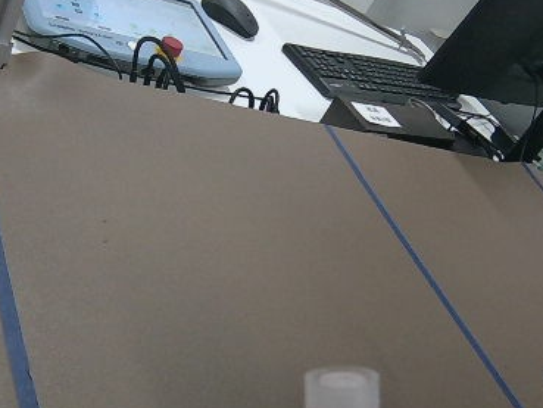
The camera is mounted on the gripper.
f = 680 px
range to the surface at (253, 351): 467 mm
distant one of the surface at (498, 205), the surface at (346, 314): The surface at (498, 205)
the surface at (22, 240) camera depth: 441 mm
